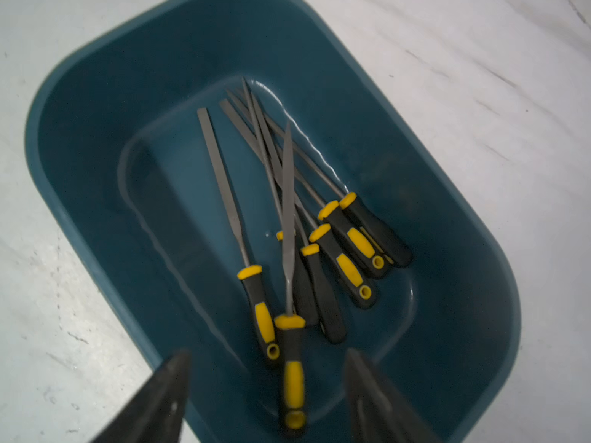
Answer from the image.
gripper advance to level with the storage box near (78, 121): 8.5 cm
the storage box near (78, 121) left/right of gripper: left
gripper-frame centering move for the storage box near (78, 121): 10.7 cm left; 7.0 cm up
